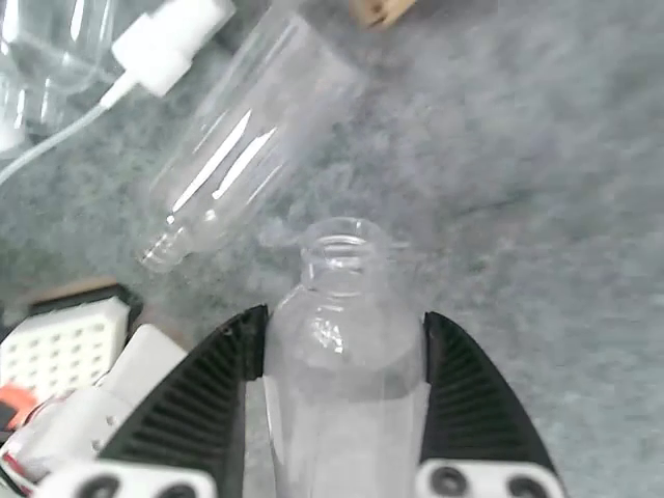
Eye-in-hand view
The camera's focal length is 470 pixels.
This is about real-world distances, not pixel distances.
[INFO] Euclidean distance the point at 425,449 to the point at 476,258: 15.3 centimetres.
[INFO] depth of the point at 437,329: 12.4 centimetres.
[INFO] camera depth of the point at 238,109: 19.9 centimetres.
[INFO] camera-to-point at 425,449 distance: 8.7 centimetres.
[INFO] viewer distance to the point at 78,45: 18.8 centimetres.
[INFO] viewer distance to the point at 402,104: 19.9 centimetres.
